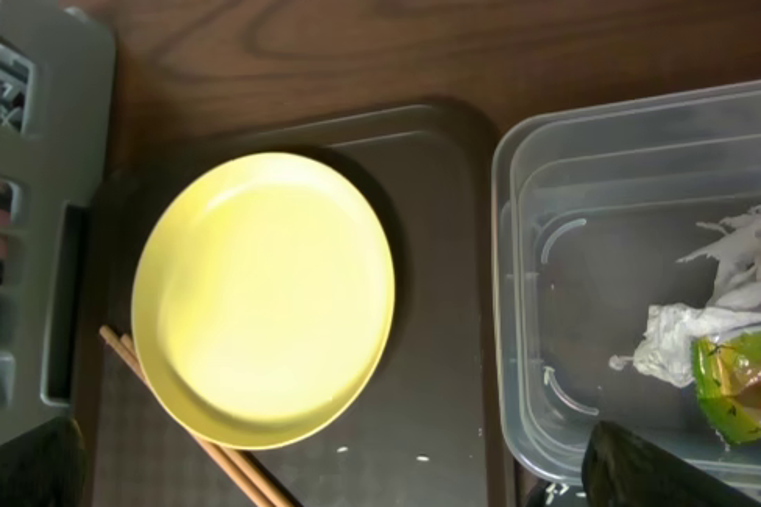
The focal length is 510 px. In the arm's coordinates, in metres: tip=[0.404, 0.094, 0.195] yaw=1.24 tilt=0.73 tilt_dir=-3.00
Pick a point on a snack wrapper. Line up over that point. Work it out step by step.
Snack wrapper: at (760, 364)
Where the gripper would land: (466, 412)
Gap right in the picture ≈ 0.125 m
Gap up in the picture ≈ 0.024 m
Picture right, in the arm's axes = (cos(yaw), sin(yaw)) = (cos(1.24), sin(1.24)) = (0.325, 0.946)
Picture up, in the arm's axes = (-sin(yaw), cos(yaw)) = (-0.946, 0.325)
Move = gap right × picture right + gap up × picture up = 0.125 × (0.325, 0.946) + 0.024 × (-0.946, 0.325) = (0.018, 0.126) m
Target = tip + move = (0.404, 0.094) + (0.018, 0.126) = (0.422, 0.220) m
Distance to move = √(0.018² + 0.126²) = 0.127 m
Lined up before moving (within 0.02 m)? 0.127 ≥ 0.02, so no
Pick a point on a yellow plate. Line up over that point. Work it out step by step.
Yellow plate: at (264, 294)
Where the gripper would land: (466, 412)
Gap right in the picture ≈ -0.125 m
Gap up in the picture ≈ 0.072 m
Picture right, in the arm's axes = (cos(yaw), sin(yaw)) = (cos(1.24), sin(1.24)) = (0.325, 0.946)
Picture up, in the arm's axes = (-sin(yaw), cos(yaw)) = (-0.946, 0.325)
Move = gap right × picture right + gap up × picture up = -0.125 × (0.325, 0.946) + 0.072 × (-0.946, 0.325) = (-0.109, -0.095) m
Target = tip + move = (0.404, 0.094) + (-0.109, -0.095) = (0.295, -0.001) m
Distance to move = √((-0.109)² + (-0.095)²) = 0.145 m
Lined up before moving (within 0.02 m)? 0.145 ≥ 0.02, so no
